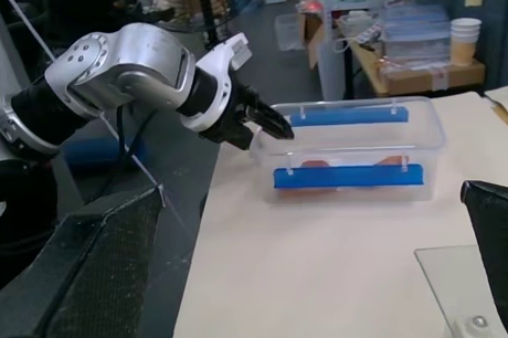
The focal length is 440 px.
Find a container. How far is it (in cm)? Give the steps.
Pixel: (372, 167)
Edges: (251, 150), (442, 148)
Size in pixels = sqrt((442 - 251)^2 + (150 - 148)^2) = 191 px
True size: about 18.6 cm
Depth = focal length * true size / size in pixels = 440 * 18.6 / 191 = 42.8 cm
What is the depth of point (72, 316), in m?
0.060
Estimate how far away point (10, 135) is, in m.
0.385
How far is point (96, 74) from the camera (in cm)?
35.8
